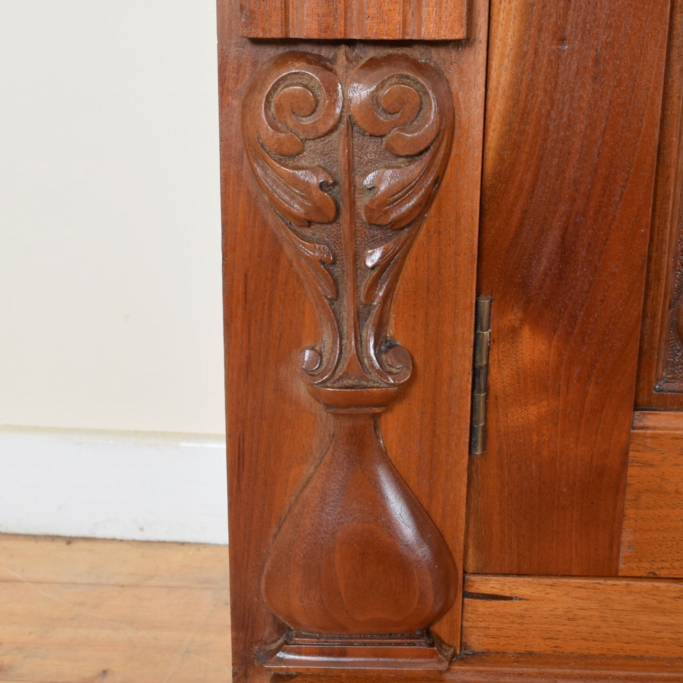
* **the carved floral ornament at column 352, row 272 depth (from camera):** 0.421 metres
* **spatial distance the brass hinge at column 481, row 374 to point column 411, row 50:** 0.131 metres
* **lens-to-point column 605, row 255 distance:** 0.427 metres
* **camera depth of the carved teardrop shape:** 0.446 metres
